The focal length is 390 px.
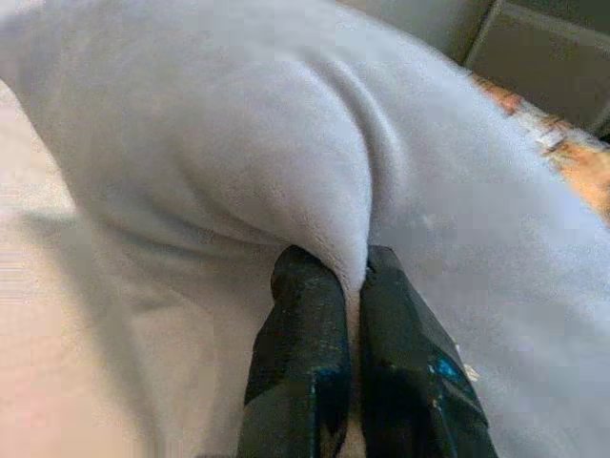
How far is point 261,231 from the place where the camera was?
0.092 metres

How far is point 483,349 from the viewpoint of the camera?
0.097m

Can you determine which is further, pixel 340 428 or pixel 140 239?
pixel 140 239

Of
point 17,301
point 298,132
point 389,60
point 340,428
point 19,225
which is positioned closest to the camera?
point 340,428

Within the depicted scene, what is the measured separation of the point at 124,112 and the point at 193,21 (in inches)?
1.53

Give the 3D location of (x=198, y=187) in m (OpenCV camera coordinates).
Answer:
(-0.028, -0.010, 0.095)

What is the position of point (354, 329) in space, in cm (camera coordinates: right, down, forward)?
(0.8, 1.9, 7.2)

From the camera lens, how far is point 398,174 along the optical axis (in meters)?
0.103

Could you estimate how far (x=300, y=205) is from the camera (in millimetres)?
79

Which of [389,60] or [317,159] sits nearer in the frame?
[317,159]

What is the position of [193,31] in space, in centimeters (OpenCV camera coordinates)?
(-3.7, -6.2, 12.0)

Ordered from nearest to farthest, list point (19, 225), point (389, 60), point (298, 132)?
point (298, 132), point (389, 60), point (19, 225)

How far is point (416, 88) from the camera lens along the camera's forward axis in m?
0.113

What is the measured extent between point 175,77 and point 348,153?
2.18 inches

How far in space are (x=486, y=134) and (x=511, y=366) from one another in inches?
2.60

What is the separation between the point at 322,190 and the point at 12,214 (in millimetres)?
362

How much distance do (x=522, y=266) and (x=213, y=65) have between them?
0.330 ft

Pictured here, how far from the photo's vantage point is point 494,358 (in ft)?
0.312

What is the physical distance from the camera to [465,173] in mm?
111

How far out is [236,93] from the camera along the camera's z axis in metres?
0.095

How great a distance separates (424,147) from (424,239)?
2.7 cm

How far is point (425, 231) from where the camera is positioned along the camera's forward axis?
0.344ft

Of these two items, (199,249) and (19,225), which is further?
(19,225)
